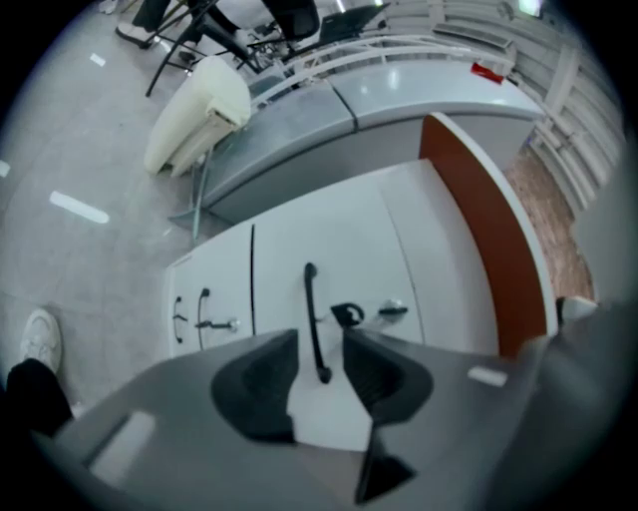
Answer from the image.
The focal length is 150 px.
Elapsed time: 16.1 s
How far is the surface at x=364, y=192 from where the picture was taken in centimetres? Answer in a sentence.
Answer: From the lens, the surface at x=364, y=192 is about 16.2 cm away.
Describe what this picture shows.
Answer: A wide-angle view from a gripper shows white cabinet fronts with black handles, with a pale chair, grey surfaces and a grey floor beyond.
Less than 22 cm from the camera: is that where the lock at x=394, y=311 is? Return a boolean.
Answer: True
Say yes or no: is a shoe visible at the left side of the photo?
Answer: Yes, a white shoe.
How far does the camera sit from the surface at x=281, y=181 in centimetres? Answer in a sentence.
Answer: In camera coordinates, the surface at x=281, y=181 has a depth of 48.0 cm.
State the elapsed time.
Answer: The elapsed time is 16.1 s.
